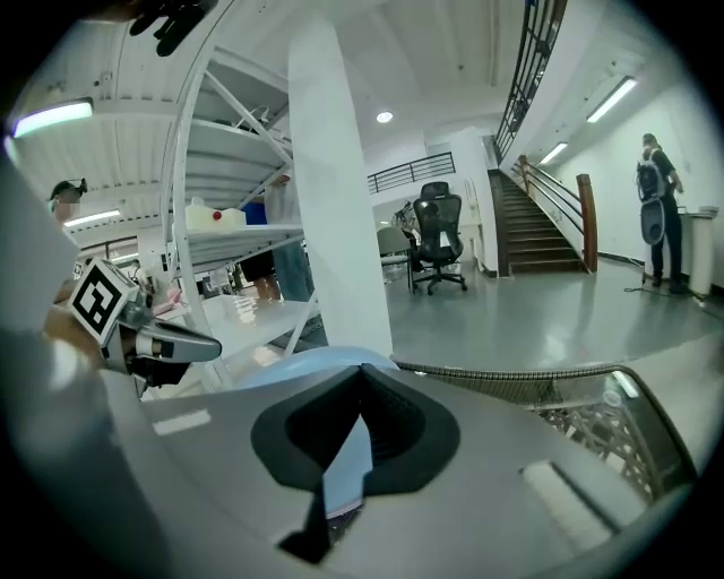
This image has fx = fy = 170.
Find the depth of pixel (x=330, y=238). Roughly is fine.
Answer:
The camera is 0.66 metres from pixel (x=330, y=238).
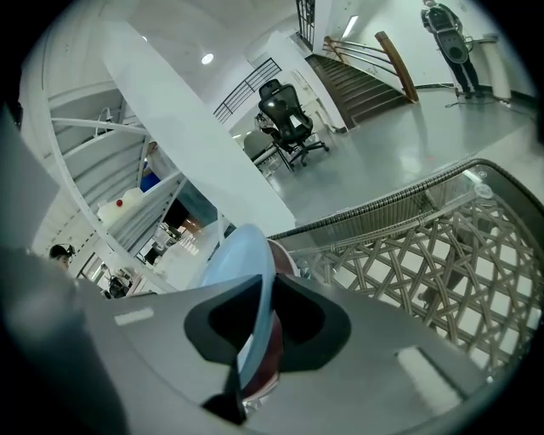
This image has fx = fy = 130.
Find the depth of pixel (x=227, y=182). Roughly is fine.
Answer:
The camera is 0.62 metres from pixel (x=227, y=182).
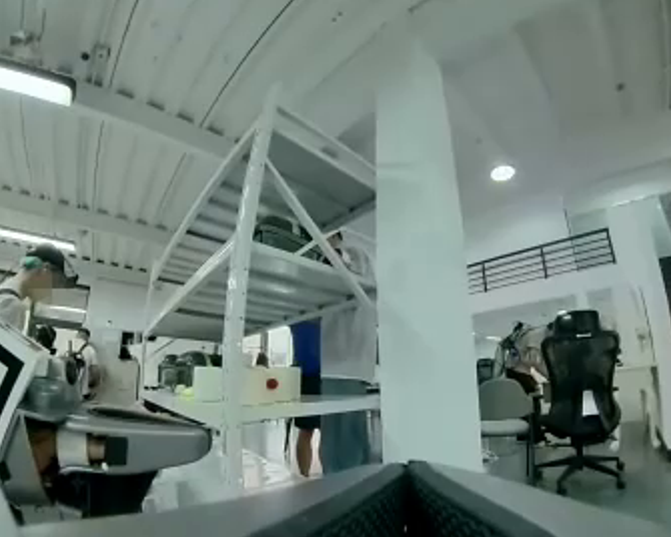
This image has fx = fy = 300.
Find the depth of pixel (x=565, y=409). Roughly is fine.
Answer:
The camera is 1.35 metres from pixel (x=565, y=409).
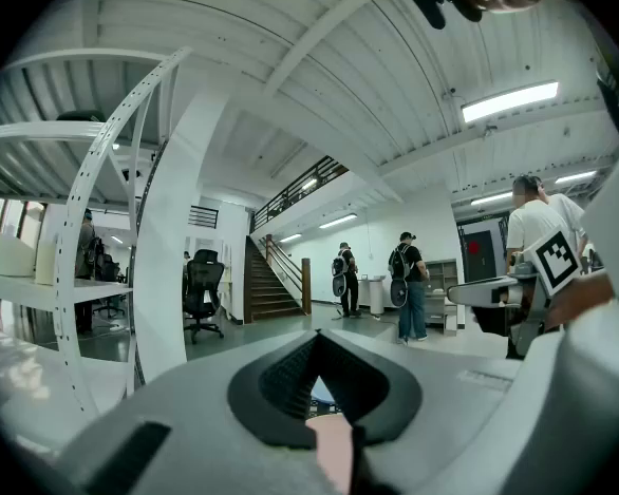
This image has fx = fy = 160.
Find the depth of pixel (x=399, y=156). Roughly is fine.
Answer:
The camera is 2.10 metres from pixel (x=399, y=156).
